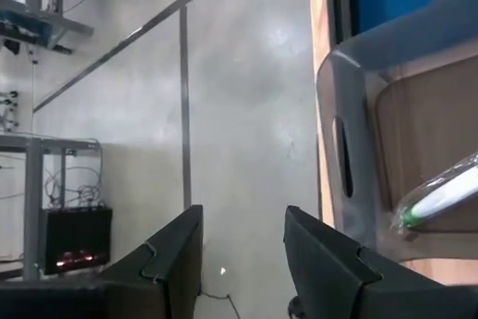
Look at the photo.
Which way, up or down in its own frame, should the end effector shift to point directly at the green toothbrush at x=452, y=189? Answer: down
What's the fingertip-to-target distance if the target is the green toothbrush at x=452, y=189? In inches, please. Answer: 6.8 in
